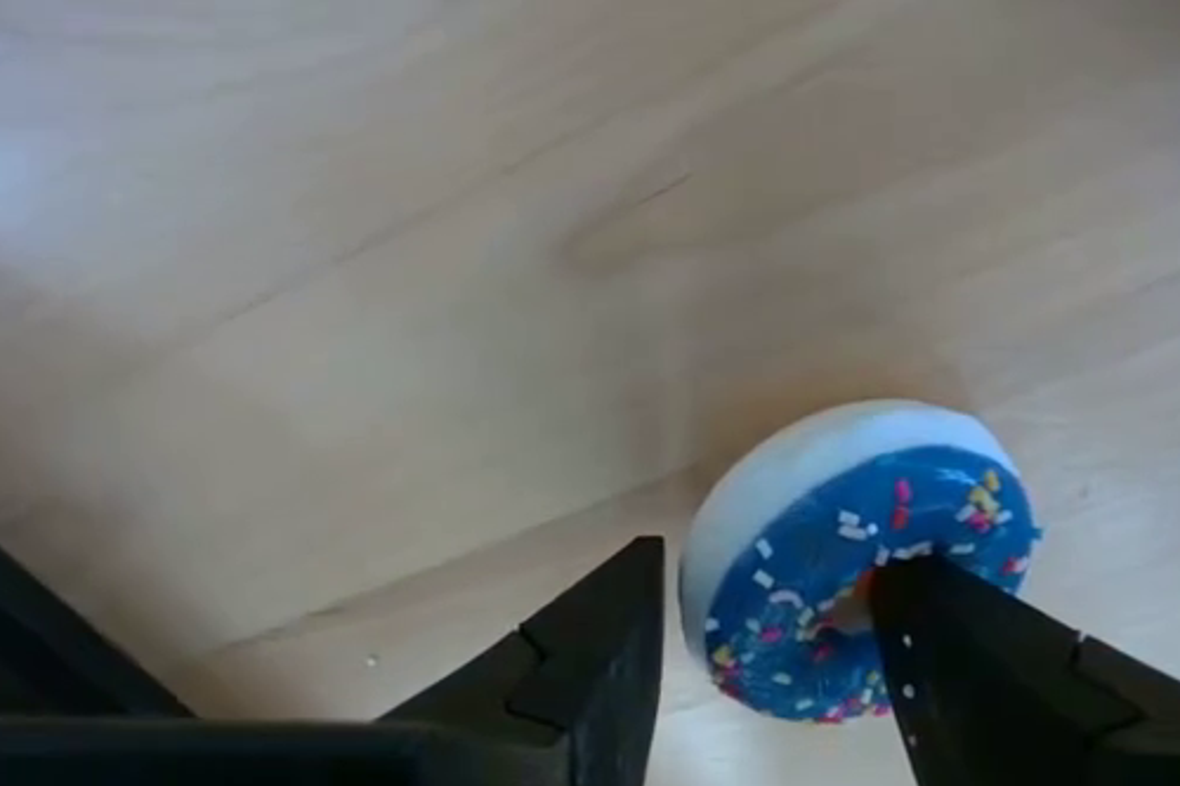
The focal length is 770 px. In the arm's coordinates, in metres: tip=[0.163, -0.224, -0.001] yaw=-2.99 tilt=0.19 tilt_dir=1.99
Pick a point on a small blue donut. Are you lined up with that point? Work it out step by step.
Small blue donut: pixel (869, 581)
Spot straight below the gripper: (744, 565)
Offset right in the image ≈ 0.015 m
Offset up in the image ≈ 0.006 m (measured parallel to the ground, though from here the point appears below the landing spot)
Image right, in the arm's axes = (cos(yaw), sin(yaw)) = (cos(-2.99), sin(-2.99)) = (-0.989, -0.151)
Image up, in the arm's axes = (-sin(yaw), cos(yaw)) = (0.151, -0.989)
Move = offset right × image right + offset up × image up = 0.015 × (-0.989, -0.151) + 0.006 × (0.151, -0.989) = (-0.014, -0.008) m
New position = tip + move = (0.163, -0.224) + (-0.014, -0.008) = (0.149, -0.232) m
Length of the move = √((-0.014)² + (-0.008)²) = 0.016 m
Lined up (within 0.02 m)? 0.016 < 0.02, so yes
